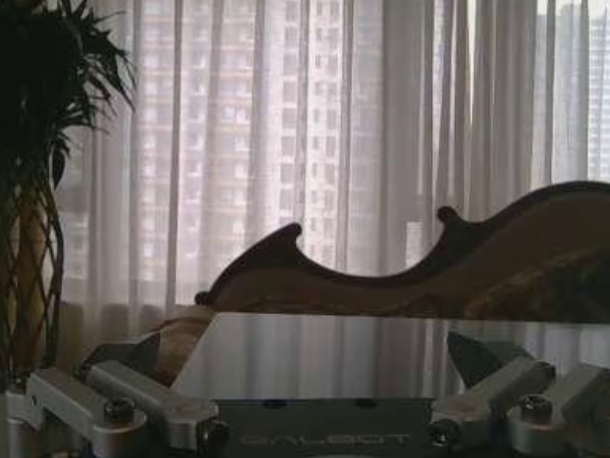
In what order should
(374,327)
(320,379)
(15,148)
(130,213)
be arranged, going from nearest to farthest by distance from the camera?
(320,379), (374,327), (15,148), (130,213)

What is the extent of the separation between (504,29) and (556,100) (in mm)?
400

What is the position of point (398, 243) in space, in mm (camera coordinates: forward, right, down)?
(2841, 415, 61)

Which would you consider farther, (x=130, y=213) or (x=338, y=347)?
(x=130, y=213)

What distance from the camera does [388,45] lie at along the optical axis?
279.1 centimetres

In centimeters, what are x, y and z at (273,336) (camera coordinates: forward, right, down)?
(82.1, -4.2, 14.0)

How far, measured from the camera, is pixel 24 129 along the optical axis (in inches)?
78.70

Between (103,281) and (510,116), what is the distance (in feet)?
6.52

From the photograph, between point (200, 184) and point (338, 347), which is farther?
point (200, 184)

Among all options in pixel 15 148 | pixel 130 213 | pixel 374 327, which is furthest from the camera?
pixel 130 213

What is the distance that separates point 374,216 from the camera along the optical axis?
2828 mm

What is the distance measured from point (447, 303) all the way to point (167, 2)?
177.9 centimetres

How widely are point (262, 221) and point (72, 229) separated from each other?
854mm

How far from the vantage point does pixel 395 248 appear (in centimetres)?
284.2

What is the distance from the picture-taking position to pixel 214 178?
2.78m

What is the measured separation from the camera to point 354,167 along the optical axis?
110.64 inches

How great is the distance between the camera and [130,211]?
2.77 meters

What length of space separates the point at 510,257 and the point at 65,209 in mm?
1878

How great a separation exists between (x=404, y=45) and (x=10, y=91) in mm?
1678

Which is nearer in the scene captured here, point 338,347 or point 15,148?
point 338,347

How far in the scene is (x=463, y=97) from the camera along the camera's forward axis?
9.279 feet

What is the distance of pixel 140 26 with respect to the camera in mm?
2728

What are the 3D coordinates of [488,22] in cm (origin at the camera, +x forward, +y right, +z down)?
(282.1, 82.7, -93.3)
